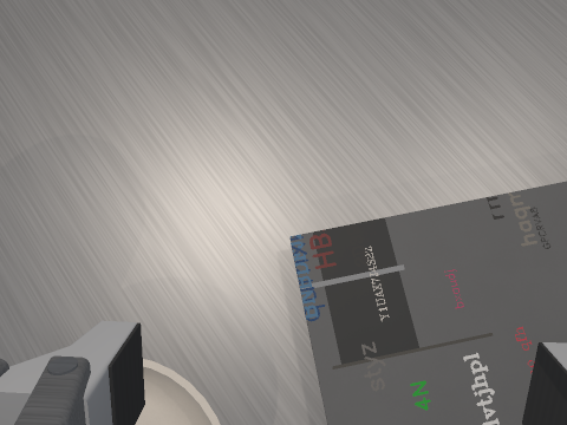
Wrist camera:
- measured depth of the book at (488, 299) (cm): 21.0
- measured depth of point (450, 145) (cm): 24.8
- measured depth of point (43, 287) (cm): 23.6
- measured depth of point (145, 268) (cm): 23.6
